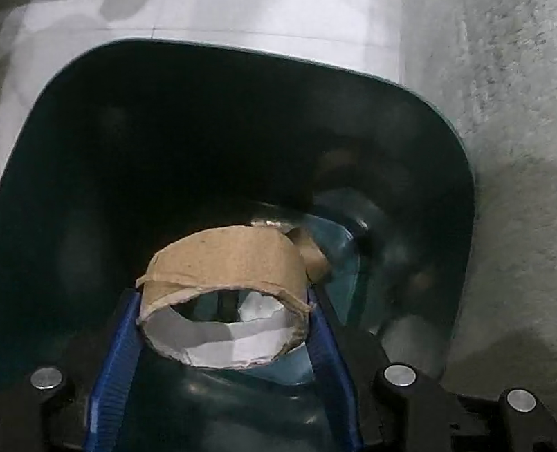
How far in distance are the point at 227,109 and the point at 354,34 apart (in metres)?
0.32

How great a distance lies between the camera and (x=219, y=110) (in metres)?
0.25

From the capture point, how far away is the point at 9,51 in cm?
53.2

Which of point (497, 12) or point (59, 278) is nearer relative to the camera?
point (497, 12)

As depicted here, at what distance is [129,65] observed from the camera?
0.661 ft

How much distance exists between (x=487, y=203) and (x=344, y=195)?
0.637 feet

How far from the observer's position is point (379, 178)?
10.47 inches

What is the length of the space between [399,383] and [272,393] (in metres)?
0.37

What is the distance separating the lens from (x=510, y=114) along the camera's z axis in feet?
0.42

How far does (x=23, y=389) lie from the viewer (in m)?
0.07

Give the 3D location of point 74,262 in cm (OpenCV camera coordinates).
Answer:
(-13.4, 2.7, 25.8)

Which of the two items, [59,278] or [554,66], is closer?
[554,66]

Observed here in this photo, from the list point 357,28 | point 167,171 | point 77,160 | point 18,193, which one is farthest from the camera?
point 357,28

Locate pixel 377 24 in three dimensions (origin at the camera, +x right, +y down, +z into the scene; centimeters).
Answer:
(13.1, -24.9, 48.4)

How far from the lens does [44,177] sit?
0.21m

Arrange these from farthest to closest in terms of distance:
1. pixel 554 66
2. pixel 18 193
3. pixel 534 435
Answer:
pixel 18 193, pixel 554 66, pixel 534 435

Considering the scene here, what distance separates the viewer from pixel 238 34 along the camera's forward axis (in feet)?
1.63

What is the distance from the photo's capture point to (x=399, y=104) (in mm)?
181

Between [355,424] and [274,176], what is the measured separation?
30.2cm

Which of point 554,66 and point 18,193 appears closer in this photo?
point 554,66

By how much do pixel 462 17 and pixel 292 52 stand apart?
34.2 cm

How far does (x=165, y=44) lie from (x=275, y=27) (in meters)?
0.35

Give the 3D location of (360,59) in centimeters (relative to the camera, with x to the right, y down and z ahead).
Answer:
(10.4, -19.8, 47.9)
